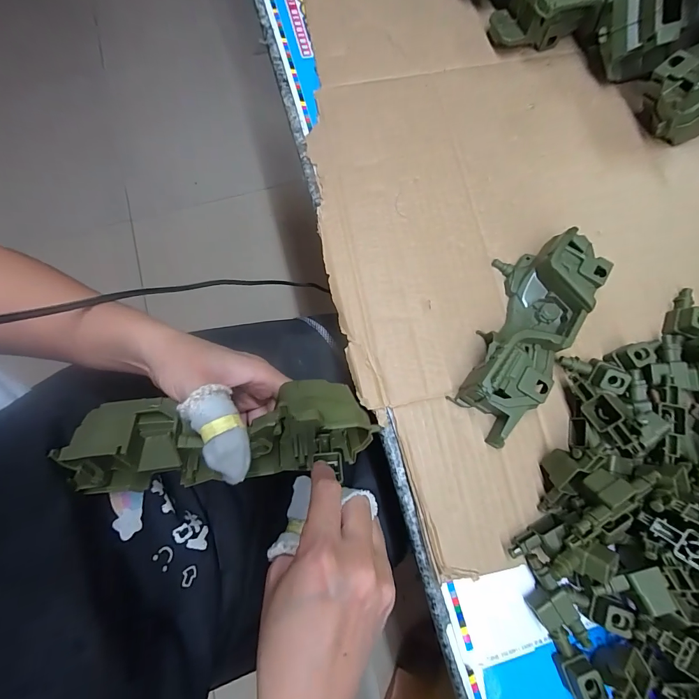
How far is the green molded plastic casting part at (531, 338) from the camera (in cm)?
28.5
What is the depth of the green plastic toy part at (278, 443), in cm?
23.2
